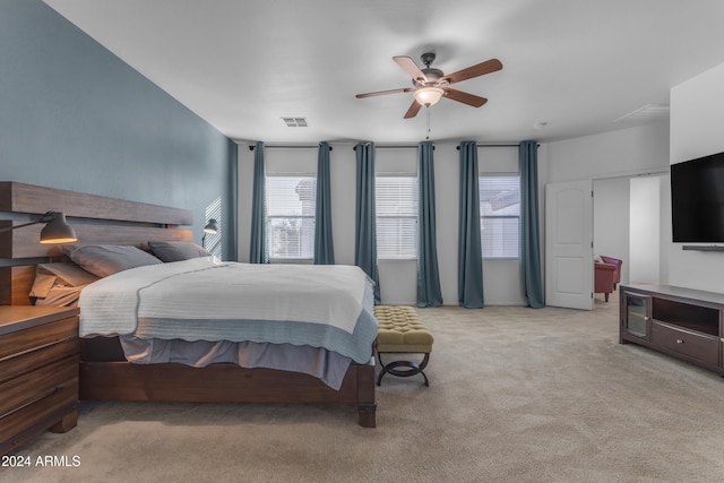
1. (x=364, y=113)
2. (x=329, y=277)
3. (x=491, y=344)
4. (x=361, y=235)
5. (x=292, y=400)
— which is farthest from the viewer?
(x=361, y=235)

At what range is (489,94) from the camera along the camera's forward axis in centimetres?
361

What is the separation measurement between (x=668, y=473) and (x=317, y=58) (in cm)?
347

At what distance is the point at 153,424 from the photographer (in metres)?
1.96

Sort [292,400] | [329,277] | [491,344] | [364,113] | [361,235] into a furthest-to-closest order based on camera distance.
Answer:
[361,235], [364,113], [491,344], [329,277], [292,400]

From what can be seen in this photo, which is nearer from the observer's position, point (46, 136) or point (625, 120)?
point (46, 136)

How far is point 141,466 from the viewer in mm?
1600

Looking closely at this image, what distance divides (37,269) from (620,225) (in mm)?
9393

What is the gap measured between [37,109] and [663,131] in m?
6.51

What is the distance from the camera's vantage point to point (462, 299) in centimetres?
537

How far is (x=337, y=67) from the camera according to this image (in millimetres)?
3004

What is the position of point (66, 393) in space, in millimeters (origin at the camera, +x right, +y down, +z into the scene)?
(-1627, 834, 1840)

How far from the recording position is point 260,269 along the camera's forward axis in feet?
10.1

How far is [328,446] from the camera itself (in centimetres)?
176

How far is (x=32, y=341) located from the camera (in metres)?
1.64

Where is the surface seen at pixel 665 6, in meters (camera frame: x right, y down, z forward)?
(2.02, -1.57, 2.23)

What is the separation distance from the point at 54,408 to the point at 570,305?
5.95m

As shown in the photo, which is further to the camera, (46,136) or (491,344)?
(491,344)

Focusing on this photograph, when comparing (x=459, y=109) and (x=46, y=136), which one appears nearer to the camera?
(x=46, y=136)

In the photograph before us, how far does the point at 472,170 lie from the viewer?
536 centimetres

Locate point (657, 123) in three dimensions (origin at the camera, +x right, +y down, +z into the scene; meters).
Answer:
(3.94, -1.57, 4.45)

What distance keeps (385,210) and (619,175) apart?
3.43 meters

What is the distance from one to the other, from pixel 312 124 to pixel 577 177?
13.5ft
